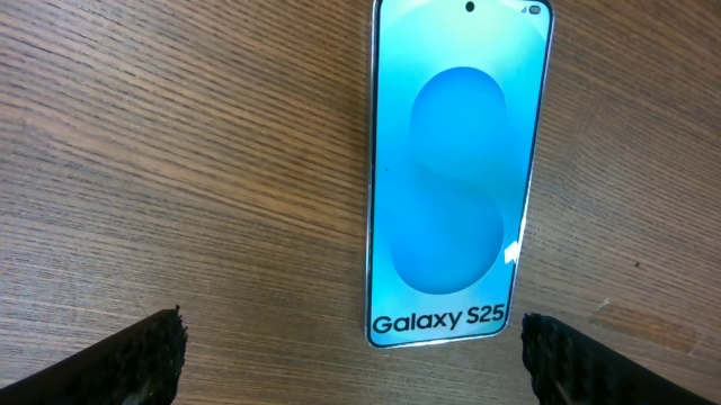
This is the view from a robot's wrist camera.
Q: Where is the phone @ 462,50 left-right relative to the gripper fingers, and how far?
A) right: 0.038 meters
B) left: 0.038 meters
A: A
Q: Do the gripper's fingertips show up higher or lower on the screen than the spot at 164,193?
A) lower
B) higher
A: A
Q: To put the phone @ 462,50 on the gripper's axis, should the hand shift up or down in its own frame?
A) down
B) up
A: B
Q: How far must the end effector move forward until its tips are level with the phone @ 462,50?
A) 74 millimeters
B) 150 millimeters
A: A
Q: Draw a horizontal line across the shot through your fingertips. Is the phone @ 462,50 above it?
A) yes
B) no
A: A
